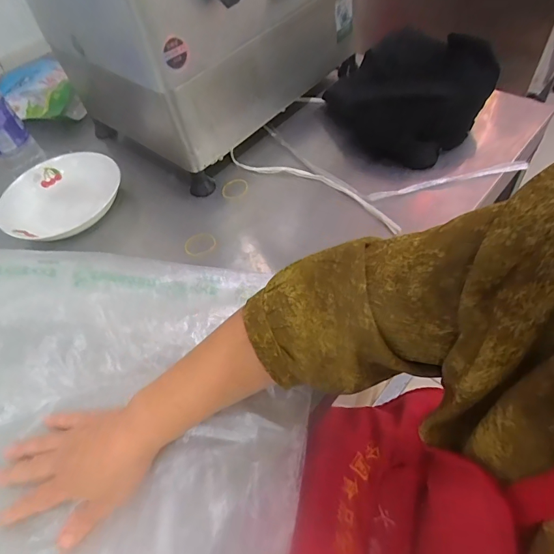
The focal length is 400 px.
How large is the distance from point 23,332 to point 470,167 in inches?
24.06

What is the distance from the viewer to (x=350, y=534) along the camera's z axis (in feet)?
1.368

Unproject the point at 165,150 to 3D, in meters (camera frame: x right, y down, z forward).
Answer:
(-0.167, -0.191, 0.603)

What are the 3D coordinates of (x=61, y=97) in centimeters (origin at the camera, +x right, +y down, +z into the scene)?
(-41.3, -34.5, 77.0)

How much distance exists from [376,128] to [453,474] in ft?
1.616

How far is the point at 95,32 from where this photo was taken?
509 mm

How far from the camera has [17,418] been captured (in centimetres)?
42.2

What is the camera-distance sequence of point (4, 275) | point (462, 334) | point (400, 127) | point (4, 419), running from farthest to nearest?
point (400, 127), point (4, 275), point (4, 419), point (462, 334)

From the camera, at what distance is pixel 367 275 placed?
305 mm

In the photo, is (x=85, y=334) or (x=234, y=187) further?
(x=234, y=187)

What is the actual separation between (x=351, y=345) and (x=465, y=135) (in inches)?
17.72

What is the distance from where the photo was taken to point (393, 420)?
1.547 ft

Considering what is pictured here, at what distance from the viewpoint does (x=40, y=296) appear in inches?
18.39

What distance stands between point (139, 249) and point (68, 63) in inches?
12.84

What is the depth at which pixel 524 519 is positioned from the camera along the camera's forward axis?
0.196 meters

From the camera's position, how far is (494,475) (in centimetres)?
22.1

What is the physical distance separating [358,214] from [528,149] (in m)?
0.285

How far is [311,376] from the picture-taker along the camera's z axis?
34.3 centimetres

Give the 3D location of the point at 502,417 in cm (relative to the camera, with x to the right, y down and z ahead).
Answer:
(12.7, 7.9, 22.5)

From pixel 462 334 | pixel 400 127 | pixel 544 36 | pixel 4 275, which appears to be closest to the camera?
pixel 462 334

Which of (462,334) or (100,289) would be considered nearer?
(462,334)

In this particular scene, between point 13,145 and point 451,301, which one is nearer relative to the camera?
point 451,301

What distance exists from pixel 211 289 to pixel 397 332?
24.2cm
